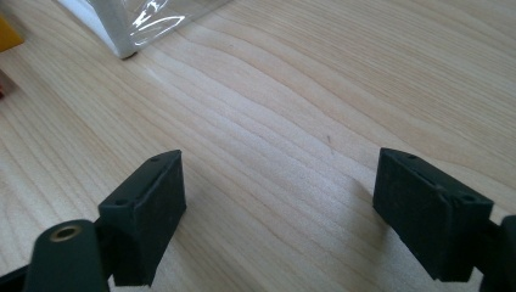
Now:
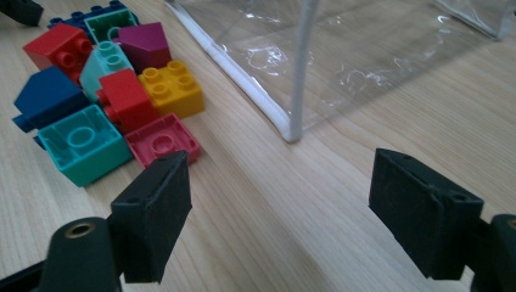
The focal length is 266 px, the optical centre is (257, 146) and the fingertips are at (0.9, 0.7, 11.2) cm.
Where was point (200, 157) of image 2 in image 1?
[9, 93]
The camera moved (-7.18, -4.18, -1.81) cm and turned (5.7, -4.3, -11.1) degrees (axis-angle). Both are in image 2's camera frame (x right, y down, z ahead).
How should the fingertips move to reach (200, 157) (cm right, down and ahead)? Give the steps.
Match in image 1: (9, 93)
Lens distortion: small
Corrected for the turn = (9, 93) rotated by (-5.7, 4.3, 11.1) degrees = (59, 81)
Parallax in x = 59 - 200 = -141 px
Pixels from centre = 59 - 257 = -198 px
Depth = (focal length · move right - pixels from centre · move ahead) / parallax = (266 · (-7.18) - (-198) · (-1.81)) / (-141) = (-1909.88 - 358.38) / (-141) = -2268.26 / (-141) = 16.1 cm
Right of the camera = (x - centre x) · depth / focal length = (200 - 257) · 16.1 / 266 = -3.5 cm
Down from the camera = (y - centre y) · depth / focal length = (157 - 146) · 16.1 / 266 = 0.7 cm
From the fingertips = (right, down, depth) - fingertips = (-3.5, 0.7, 16.1) - (0.9, 0.7, 11.2) = (-4.4, 0.0, 4.9) cm
Would the fingertips close on that exact spot? no
